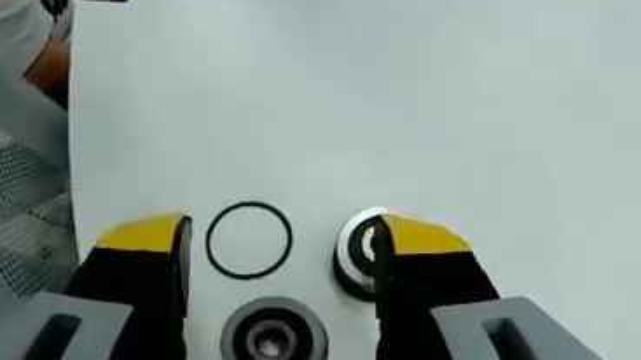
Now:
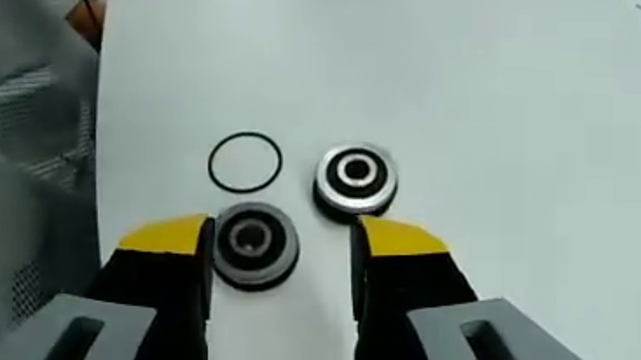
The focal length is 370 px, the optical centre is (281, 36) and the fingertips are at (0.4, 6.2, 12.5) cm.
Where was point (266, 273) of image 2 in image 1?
out of view
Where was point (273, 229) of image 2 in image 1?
[296, 330]
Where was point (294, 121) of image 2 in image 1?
[294, 166]
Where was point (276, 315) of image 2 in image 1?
out of view
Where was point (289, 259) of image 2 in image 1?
out of view
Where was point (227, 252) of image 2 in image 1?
[246, 358]
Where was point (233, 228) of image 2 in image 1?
[249, 331]
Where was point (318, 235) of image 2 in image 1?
[347, 323]
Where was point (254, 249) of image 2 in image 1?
[276, 355]
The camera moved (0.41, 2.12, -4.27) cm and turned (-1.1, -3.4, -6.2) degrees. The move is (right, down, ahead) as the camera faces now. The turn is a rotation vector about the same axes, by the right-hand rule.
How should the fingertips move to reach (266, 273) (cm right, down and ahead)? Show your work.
Same point in image 1: out of view, so can't triangulate
Depth by eye ≈ 13.7 cm
Right of the camera ≈ -0.7 cm
Down from the camera ≈ 10.3 cm
From the fingertips = (right, down, depth) - fingertips = (-0.7, 10.3, 13.7) - (0.4, 6.2, 12.5) = (-1.1, 4.1, 1.2) cm
Is that point where the fingertips would close? no
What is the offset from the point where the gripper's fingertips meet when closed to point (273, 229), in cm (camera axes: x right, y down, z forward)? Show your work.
Same point in image 1: (296, 330)
Lens distortion: too large to triangulate
Depth by eye ≈ 15.3 cm
Right of the camera ≈ -0.4 cm
Down from the camera ≈ 8.8 cm
From the fingertips = (right, down, depth) - fingertips = (-0.4, 8.8, 15.3) - (0.4, 6.2, 12.5) = (-0.8, 2.6, 2.8) cm
Is that point where the fingertips would close? no
